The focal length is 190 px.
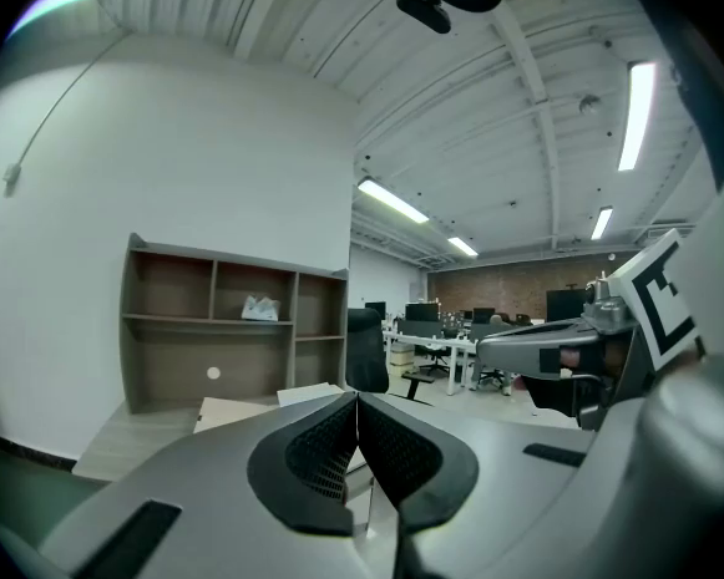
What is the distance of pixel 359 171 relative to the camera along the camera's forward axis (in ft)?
7.217

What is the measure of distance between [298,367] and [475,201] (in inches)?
128.09

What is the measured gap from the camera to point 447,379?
2.892 m

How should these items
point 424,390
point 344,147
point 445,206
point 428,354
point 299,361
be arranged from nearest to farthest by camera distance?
point 299,361 → point 344,147 → point 424,390 → point 445,206 → point 428,354

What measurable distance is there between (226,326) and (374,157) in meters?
2.282

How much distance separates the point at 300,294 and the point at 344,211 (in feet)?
1.856

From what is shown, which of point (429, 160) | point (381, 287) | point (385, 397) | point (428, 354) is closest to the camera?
point (385, 397)

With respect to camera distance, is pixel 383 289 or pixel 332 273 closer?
pixel 332 273

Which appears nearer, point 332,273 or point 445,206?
point 332,273

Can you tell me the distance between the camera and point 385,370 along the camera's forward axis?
1.416 meters

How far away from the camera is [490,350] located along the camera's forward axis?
0.473 feet

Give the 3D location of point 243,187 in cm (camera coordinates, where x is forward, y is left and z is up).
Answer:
(72.3, 53.5, 47.8)

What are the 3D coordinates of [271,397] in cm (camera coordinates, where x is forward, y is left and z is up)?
(69.1, 39.4, -46.9)

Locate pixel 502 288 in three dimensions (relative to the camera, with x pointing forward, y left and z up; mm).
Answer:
(4251, -3623, 75)

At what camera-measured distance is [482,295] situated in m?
4.583

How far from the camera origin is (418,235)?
4010mm

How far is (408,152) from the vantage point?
6.148 ft

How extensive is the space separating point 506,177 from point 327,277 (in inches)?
107.64

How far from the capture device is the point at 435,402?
2078 millimetres

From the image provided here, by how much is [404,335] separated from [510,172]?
109.14 inches

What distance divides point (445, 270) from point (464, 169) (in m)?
3.482

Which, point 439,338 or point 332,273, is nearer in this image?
point 332,273

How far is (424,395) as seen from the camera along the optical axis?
2324 mm
